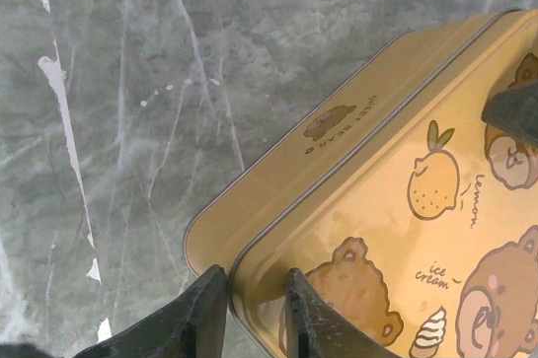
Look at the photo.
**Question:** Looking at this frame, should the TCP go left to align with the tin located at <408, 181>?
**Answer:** nope

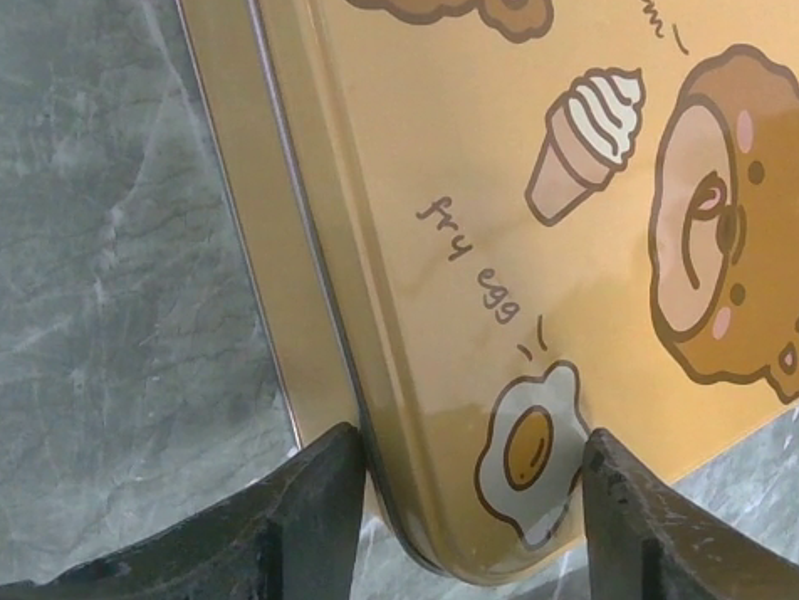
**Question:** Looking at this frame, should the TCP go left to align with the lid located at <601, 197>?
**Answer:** nope

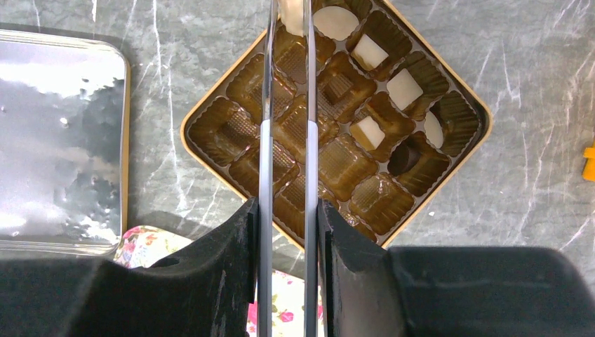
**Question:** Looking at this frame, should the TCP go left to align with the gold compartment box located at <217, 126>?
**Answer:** yep

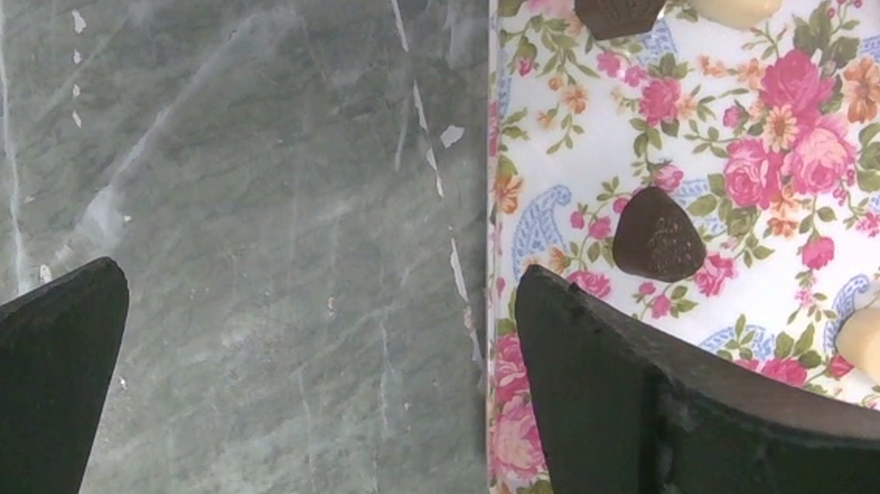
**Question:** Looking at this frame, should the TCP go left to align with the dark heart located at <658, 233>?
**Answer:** nope

